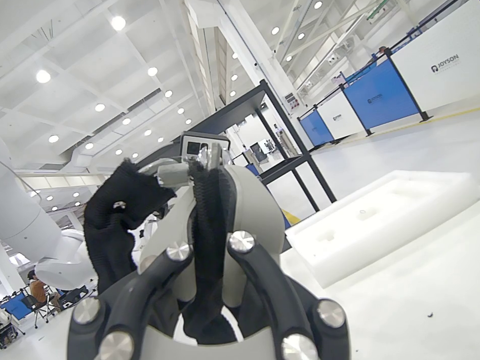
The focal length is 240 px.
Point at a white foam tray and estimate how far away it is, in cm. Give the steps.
Position in the image: (404, 205)
Opposite edges: (304, 260), (459, 173)
Size in the image = sqrt((459 - 304)^2 + (260 - 173)^2) = 178 px
Physical size ≈ 29.8 cm
Depth = focal length * physical size / size in the image = 240 * 29.8 / 178 = 40.2 cm
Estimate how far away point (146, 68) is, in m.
5.355
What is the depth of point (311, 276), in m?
0.443
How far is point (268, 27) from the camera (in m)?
5.795
